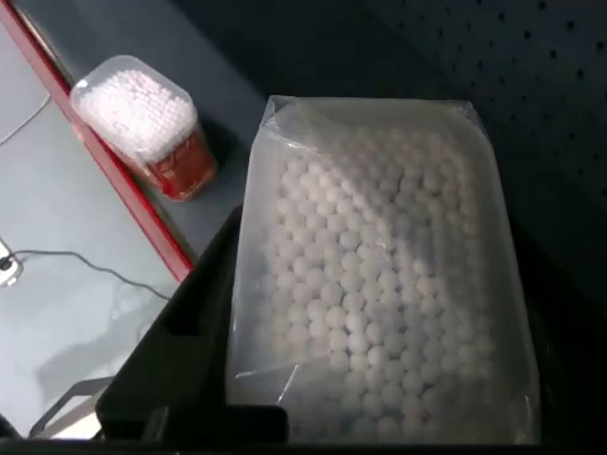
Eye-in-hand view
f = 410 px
In this image, the point at [347, 25] is behind the point at [481, 221] by roughly 351 mm.
The point at [296, 175] sits 97 mm from the camera.
Depth comparison of the point at [582, 133] and the point at [268, 348]: the farther is the point at [582, 133].
